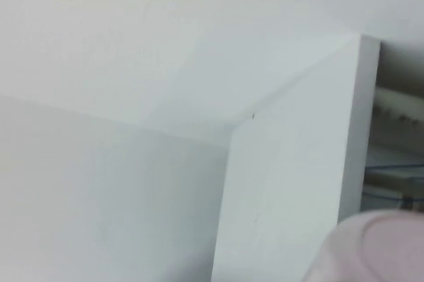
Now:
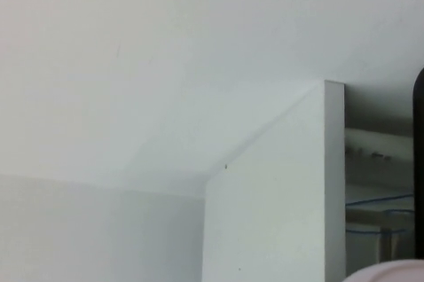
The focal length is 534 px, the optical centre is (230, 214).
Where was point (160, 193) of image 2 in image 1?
[186, 139]
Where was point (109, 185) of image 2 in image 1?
[136, 127]
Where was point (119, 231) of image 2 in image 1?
[142, 172]
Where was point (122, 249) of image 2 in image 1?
[144, 191]
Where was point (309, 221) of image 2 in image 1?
[327, 178]
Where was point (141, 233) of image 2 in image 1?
[164, 177]
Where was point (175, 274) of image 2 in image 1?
[193, 220]
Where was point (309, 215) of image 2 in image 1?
[328, 173]
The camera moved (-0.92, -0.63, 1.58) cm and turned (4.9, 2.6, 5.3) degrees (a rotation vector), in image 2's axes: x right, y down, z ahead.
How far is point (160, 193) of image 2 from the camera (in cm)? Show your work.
Match in image 1: (186, 139)
Lens distortion: small
Without the rotation = (186, 139) rotated by (-4.9, -2.6, -5.3) degrees = (157, 190)
Disparity in x = 157 - 160 = -3 px, too small to triangulate
Depth by eye ≈ 109.8 cm
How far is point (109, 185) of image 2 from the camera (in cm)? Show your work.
Match in image 1: (136, 127)
Lens distortion: small
Without the rotation = (136, 127) rotated by (-4.9, -2.6, -5.3) degrees = (106, 183)
Disparity in x = 106 - 109 = -3 px, too small to triangulate
Depth by eye ≈ 105.4 cm
